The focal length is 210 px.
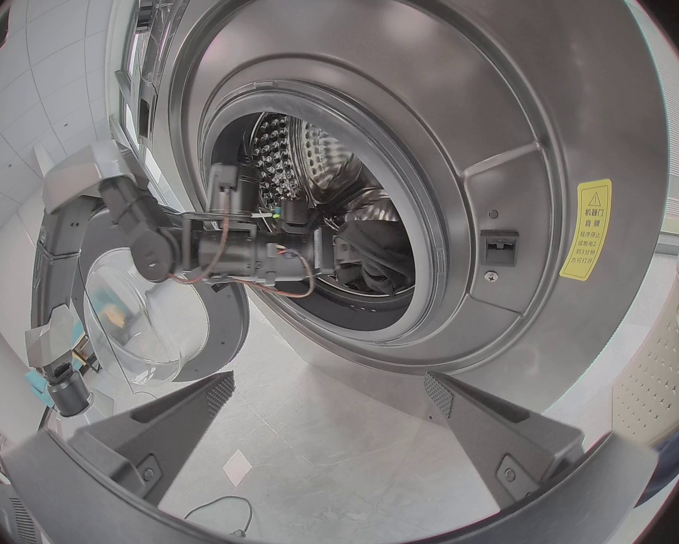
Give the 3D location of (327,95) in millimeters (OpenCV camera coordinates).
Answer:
(-5, -98, 92)

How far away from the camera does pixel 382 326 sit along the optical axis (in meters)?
0.242

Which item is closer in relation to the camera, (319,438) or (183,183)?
(183,183)

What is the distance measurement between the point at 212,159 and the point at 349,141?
0.181 meters

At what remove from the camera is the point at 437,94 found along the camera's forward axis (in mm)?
71

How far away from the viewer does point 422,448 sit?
346mm

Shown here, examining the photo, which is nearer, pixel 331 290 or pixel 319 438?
pixel 331 290

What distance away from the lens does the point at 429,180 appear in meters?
0.103

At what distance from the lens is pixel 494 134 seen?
0.223ft

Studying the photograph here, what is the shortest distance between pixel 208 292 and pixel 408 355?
1.154 ft

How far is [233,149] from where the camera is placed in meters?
0.208

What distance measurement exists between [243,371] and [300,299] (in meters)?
0.592

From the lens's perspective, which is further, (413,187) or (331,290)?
(331,290)

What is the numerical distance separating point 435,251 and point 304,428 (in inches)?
22.82

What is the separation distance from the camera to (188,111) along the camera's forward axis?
154mm

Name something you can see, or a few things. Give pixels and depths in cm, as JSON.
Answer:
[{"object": "door latch", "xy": [499, 246], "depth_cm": 10.4}]

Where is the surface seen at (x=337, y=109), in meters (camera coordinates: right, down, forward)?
(0.000, -0.089, 0.095)

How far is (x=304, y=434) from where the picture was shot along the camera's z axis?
458mm
